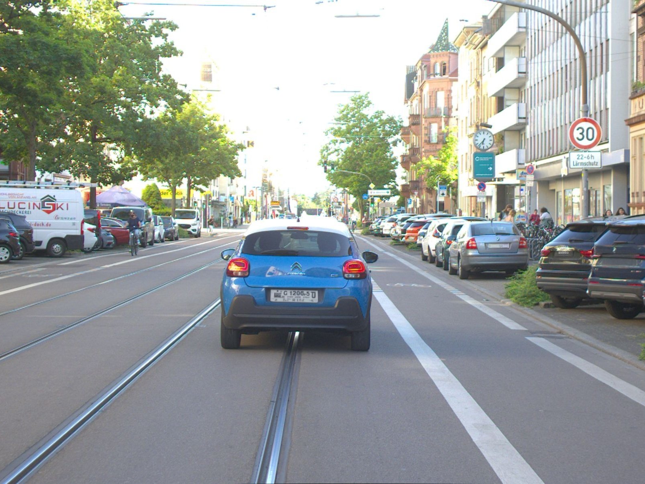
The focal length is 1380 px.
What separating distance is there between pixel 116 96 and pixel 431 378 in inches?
1603

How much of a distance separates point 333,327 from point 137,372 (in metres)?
2.35

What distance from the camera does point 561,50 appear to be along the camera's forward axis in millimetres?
74856

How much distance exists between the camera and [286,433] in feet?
32.8

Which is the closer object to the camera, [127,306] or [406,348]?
[406,348]

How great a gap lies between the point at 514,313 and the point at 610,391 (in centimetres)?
1076

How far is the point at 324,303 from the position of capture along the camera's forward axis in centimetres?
1480

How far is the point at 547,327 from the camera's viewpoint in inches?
814

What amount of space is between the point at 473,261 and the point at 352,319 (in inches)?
804

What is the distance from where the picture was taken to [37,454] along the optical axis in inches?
346

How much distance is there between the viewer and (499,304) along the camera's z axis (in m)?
25.7

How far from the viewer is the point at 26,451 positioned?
29.5ft

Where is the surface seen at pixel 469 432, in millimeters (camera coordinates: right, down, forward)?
(1070, 1374, 10003)

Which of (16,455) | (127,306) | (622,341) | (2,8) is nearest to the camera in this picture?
(16,455)

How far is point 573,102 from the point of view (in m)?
71.2

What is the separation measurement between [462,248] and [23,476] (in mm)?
29930

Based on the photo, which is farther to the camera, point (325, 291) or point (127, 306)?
point (127, 306)

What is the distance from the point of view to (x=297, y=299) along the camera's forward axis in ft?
48.5

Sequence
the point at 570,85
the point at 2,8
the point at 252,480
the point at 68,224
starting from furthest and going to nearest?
1. the point at 570,85
2. the point at 68,224
3. the point at 2,8
4. the point at 252,480

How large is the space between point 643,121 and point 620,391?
37153 mm

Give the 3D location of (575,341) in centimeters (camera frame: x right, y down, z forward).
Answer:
(344, 134, 1874)

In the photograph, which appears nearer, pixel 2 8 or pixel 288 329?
pixel 288 329

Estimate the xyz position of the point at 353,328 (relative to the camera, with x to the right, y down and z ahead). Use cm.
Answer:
(33, 92, 1479)
